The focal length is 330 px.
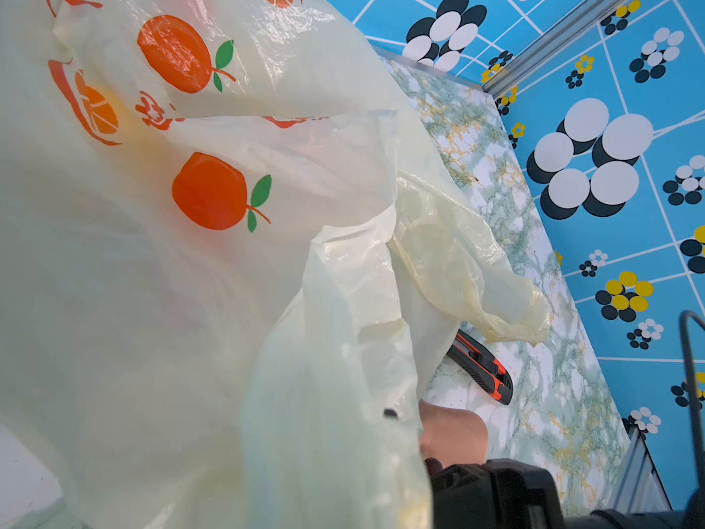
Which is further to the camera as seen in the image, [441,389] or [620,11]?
[620,11]

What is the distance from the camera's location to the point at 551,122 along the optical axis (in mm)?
652

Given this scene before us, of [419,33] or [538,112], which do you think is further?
[538,112]

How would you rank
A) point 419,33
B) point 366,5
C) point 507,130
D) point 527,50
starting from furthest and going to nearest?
point 507,130
point 527,50
point 419,33
point 366,5

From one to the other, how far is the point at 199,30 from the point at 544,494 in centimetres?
32.1

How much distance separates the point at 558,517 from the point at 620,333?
0.659 m

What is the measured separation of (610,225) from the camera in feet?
2.004

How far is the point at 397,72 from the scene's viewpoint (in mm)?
482

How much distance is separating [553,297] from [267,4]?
0.605 metres

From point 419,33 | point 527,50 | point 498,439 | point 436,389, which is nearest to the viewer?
point 436,389

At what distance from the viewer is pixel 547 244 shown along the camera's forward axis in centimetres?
63.5

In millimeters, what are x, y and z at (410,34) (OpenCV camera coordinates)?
(96, -352, 513)

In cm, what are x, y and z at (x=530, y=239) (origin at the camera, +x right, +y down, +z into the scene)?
(33.3, -4.5, 59.6)

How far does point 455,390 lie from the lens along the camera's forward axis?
0.384m

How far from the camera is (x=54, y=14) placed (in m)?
0.182

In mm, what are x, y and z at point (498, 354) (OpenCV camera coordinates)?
(201, 113, 450)

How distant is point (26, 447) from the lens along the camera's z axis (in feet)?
0.621

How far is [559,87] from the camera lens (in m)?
0.630

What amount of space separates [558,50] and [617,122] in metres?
0.180

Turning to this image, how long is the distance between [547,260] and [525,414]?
29.8 cm

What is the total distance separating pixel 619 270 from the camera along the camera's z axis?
61.3 cm

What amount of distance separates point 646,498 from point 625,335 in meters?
0.257

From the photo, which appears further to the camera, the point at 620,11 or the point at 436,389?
the point at 620,11
